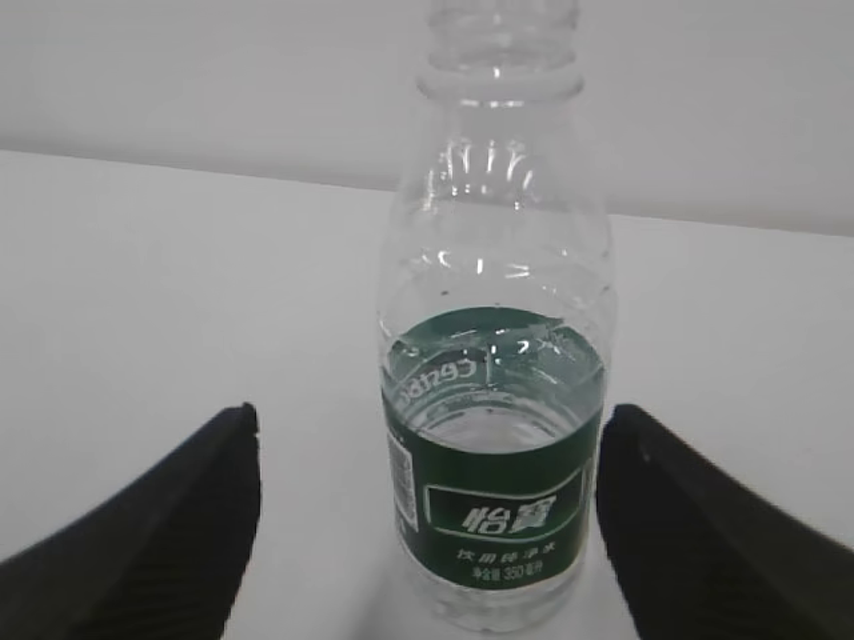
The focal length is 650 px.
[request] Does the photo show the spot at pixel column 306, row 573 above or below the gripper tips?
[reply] Below
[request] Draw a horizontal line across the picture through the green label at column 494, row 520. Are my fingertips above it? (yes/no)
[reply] Yes
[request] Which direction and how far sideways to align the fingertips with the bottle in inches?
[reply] Right: 0.7 inches
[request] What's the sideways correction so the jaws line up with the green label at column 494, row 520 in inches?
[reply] Right: 0.7 inches
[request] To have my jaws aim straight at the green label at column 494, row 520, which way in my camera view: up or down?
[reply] Down
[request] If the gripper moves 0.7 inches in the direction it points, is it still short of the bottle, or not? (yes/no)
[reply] Yes
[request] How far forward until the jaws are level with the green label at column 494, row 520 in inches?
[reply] About 1.0 inches
